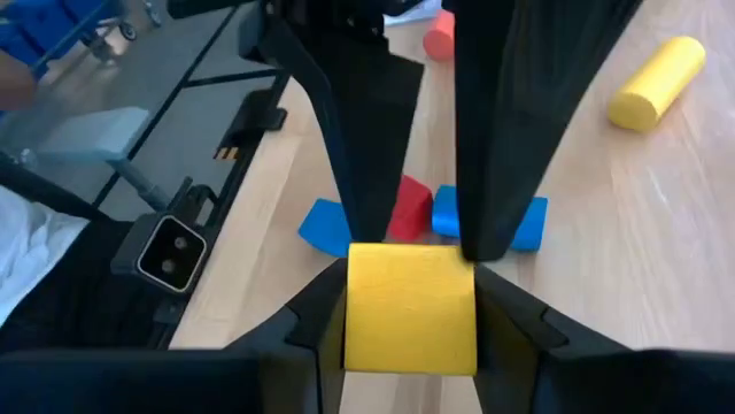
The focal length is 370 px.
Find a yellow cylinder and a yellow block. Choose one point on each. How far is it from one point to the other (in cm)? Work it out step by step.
Yellow cylinder: at (644, 98), depth ≈ 22.1 cm
Yellow block: at (409, 335), depth ≈ 8.5 cm
Difference across the image ≈ 18.4 cm
Depth difference = 22.1 - 8.5 = 13.6 cm
Straight-line distance = √(difference across the image² + depth difference²) = √(18.4² + 13.6²) = 22.9 cm
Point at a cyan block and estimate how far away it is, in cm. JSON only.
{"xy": [325, 229], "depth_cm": 24.2}
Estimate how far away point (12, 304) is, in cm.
54.7
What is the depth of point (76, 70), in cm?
274.8
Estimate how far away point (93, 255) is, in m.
0.561
